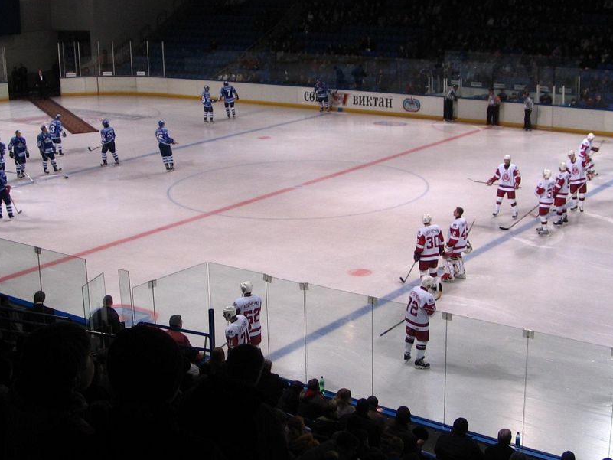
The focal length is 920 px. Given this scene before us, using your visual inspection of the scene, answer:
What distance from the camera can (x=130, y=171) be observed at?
20961mm

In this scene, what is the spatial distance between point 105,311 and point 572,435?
4607mm

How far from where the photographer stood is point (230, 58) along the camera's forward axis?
31559 mm

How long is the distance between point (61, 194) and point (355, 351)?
1120cm

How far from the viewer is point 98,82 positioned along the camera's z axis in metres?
33.4

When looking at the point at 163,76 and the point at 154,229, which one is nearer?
the point at 154,229

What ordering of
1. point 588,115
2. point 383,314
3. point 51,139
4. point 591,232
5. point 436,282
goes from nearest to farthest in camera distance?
point 383,314 → point 436,282 → point 591,232 → point 51,139 → point 588,115

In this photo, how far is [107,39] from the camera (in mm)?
35263

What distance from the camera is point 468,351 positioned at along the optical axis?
8.85 metres

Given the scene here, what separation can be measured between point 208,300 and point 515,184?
7.99 metres

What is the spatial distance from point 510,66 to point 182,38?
1417cm

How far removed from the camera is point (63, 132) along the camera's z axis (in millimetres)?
24666

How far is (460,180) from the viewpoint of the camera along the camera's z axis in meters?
19.6

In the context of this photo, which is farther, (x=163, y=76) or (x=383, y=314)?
(x=163, y=76)

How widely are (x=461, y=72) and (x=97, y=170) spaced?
37.0 feet

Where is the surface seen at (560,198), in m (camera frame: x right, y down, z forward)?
(4.40, -0.54, 15.99)

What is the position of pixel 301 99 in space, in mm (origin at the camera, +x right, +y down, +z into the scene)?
(-173, -4240, 29850)

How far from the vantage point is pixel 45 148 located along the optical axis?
20.5m

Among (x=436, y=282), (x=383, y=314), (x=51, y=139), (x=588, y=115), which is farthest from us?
(x=588, y=115)

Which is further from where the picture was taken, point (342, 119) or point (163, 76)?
point (163, 76)

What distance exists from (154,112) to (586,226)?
16.7 metres

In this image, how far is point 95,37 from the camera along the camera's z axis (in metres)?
34.9

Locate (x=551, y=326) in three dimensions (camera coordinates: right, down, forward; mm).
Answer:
(3067, 1207, 11611)
